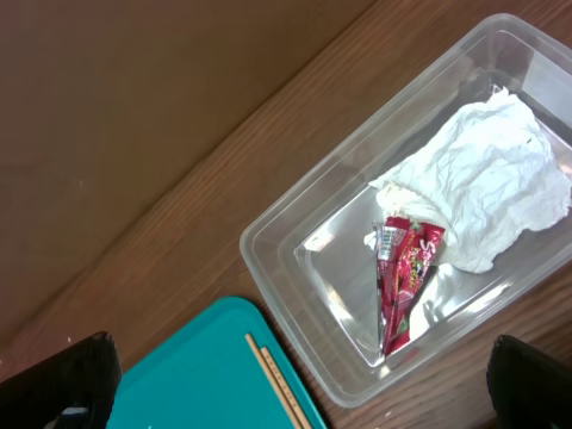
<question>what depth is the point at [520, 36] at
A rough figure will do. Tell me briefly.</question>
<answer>The distance from the camera to the point at [520, 36] is 12 inches.</answer>
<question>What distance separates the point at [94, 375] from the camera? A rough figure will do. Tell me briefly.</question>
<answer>Relative to the camera, the point at [94, 375] sits at a depth of 3 inches.</answer>
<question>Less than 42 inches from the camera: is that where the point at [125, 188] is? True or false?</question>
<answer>true</answer>
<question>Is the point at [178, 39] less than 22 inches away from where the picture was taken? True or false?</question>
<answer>true</answer>
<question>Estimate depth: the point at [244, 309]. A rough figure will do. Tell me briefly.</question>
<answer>Measured from the camera, the point at [244, 309] is 19 inches away.</answer>
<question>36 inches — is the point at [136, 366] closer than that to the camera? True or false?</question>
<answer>true</answer>
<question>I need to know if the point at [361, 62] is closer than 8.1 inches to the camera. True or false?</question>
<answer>false</answer>
